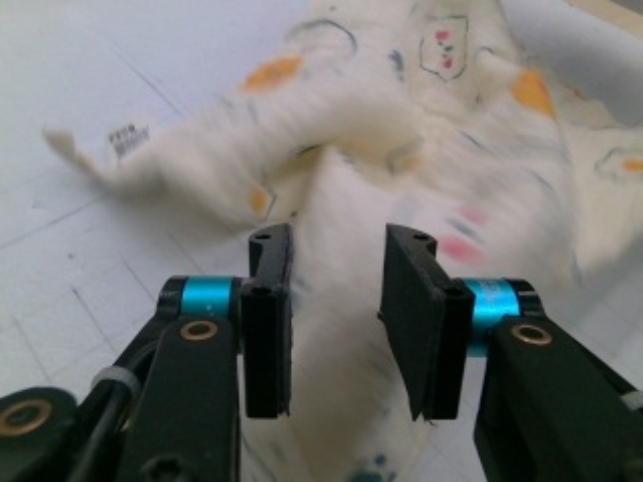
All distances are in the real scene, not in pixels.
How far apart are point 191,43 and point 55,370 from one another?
195mm

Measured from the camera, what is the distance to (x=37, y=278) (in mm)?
147

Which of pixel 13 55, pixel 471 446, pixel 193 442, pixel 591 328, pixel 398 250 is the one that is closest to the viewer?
pixel 193 442

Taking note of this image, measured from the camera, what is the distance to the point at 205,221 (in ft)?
0.57

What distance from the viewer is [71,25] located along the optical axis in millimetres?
240

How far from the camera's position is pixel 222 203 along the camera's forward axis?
0.16 metres

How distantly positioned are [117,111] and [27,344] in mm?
119

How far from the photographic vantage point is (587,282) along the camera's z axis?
0.625 feet

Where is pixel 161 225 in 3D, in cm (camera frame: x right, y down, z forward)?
(-6.3, -0.6, 17.0)

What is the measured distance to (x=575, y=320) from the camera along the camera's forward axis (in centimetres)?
17.8

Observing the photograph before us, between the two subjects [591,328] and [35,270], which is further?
[591,328]

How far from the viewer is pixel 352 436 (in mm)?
98

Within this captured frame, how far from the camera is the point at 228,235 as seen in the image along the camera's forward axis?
173 millimetres

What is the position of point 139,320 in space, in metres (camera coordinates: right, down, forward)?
(-0.062, 0.027, 0.146)

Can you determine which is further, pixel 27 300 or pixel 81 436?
pixel 27 300

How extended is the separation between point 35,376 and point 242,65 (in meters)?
0.19

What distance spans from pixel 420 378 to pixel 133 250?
4.86 inches
